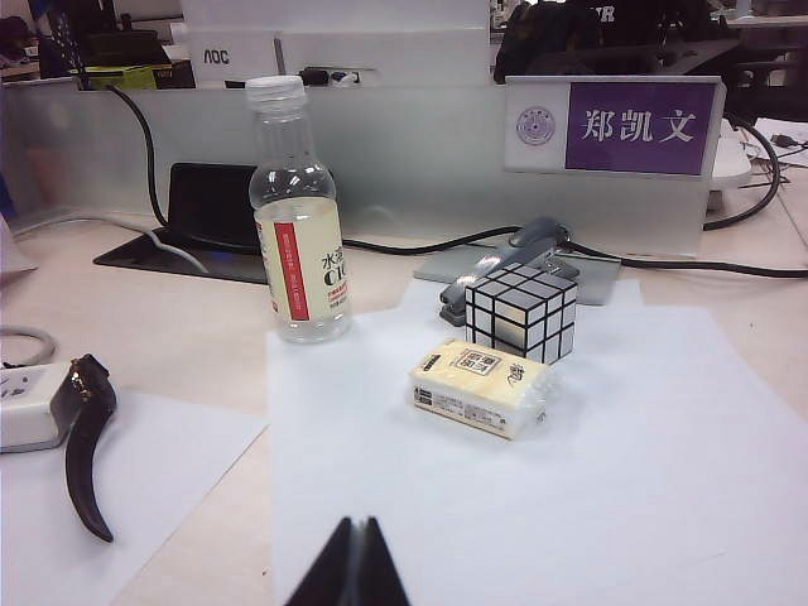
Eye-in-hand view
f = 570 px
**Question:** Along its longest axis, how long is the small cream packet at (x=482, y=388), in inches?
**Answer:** Maybe 3.4 inches.

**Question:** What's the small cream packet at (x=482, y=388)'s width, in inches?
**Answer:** Approximately 2.1 inches.

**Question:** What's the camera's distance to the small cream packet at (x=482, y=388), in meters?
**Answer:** Its depth is about 0.356 meters.

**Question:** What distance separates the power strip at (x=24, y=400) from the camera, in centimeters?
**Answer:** Its depth is about 36.7 centimeters.

